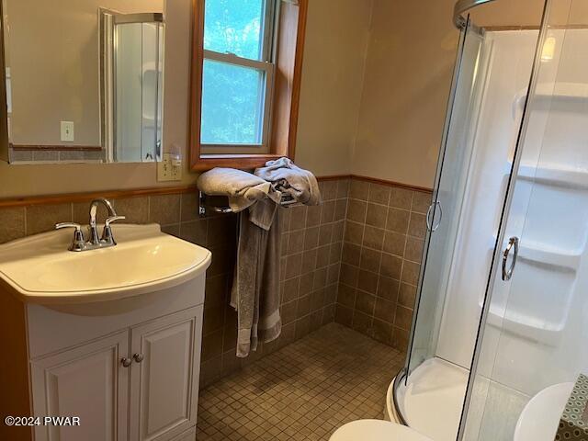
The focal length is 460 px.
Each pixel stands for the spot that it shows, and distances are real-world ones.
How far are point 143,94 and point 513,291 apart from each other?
1.59 meters

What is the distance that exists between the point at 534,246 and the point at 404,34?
59.0 inches

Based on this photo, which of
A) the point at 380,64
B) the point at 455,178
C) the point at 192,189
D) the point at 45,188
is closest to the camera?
the point at 45,188

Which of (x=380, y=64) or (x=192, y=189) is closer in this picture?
(x=192, y=189)

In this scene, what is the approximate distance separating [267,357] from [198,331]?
41.4 inches

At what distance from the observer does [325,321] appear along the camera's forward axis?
3168 mm

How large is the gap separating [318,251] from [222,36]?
138 cm

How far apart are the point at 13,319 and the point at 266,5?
6.00 feet

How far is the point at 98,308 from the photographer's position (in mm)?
1305

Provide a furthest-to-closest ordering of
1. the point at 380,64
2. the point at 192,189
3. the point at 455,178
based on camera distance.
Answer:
the point at 380,64, the point at 455,178, the point at 192,189

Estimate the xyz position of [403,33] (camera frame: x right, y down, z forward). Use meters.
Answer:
(0.64, -1.09, 2.69)

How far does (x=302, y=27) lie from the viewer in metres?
2.37

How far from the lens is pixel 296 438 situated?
81.9 inches

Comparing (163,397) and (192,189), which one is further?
(192,189)

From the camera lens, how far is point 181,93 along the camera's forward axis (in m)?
1.90

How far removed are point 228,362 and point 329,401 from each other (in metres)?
0.56

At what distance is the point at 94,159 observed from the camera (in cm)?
165

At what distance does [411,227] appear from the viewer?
9.13 ft

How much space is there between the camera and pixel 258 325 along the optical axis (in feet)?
7.52

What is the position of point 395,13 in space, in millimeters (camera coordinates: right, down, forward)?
(596, -1216, 2715)

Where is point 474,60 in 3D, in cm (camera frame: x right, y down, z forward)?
(88, -78, 226)

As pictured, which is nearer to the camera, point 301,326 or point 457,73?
point 457,73

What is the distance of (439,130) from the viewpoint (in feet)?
8.63
